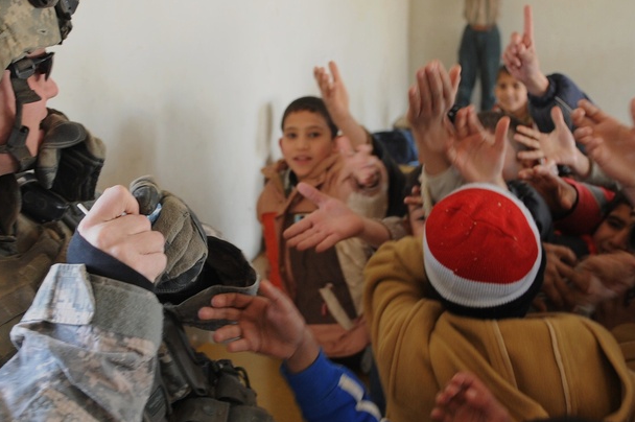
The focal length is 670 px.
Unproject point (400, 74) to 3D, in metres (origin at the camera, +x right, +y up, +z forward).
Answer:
(0.75, 1.24, 6.19)

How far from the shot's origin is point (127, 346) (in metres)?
0.78

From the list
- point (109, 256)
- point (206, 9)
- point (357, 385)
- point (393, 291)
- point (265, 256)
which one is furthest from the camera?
point (265, 256)

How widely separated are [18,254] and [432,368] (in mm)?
785

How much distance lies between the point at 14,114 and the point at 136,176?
3.43 feet

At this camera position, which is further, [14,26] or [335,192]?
[335,192]

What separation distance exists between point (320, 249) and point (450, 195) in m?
0.43

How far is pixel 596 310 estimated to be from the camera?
1.69 m

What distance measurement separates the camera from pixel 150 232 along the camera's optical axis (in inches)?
34.0

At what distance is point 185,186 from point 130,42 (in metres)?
0.58

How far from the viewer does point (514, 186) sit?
195 centimetres

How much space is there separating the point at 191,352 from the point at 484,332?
55cm

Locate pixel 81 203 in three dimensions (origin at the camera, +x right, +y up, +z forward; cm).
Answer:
(-43, 1, 121)

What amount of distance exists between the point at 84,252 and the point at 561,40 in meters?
6.21

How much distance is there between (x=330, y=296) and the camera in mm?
2356

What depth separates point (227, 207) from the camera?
8.66 ft

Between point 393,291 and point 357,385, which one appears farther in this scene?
point 393,291

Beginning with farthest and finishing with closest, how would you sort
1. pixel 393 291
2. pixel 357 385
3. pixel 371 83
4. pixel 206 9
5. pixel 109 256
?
pixel 371 83
pixel 206 9
pixel 393 291
pixel 357 385
pixel 109 256

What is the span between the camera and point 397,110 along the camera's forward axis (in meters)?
5.90

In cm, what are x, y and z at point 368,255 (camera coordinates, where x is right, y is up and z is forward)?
(17, -15, 235)

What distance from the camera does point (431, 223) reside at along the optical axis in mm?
1356

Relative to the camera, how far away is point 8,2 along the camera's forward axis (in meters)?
0.92
